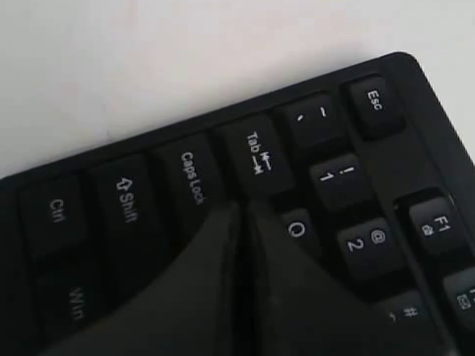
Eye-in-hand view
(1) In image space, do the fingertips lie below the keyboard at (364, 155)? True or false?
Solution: true
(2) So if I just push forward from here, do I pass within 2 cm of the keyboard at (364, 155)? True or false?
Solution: false
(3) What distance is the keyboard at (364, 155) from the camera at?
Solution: about 13.9 cm
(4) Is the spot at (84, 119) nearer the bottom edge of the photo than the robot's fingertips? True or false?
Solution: false
